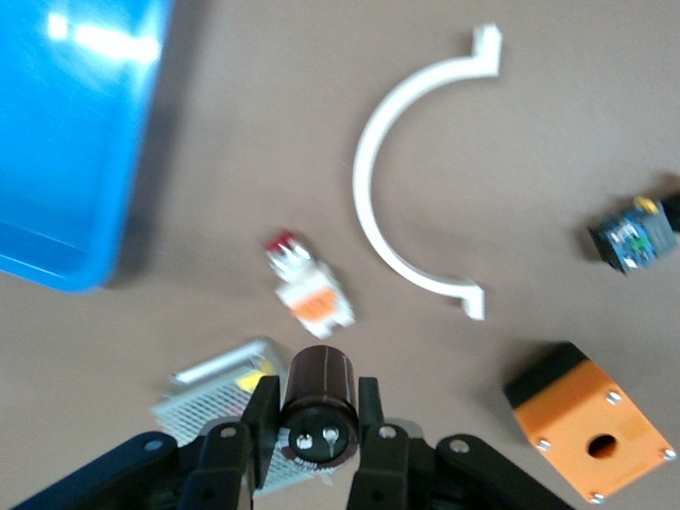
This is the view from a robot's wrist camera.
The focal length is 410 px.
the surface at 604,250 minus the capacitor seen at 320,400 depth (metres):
0.16
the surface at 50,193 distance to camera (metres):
0.32
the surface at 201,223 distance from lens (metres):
0.32
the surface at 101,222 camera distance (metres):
0.29
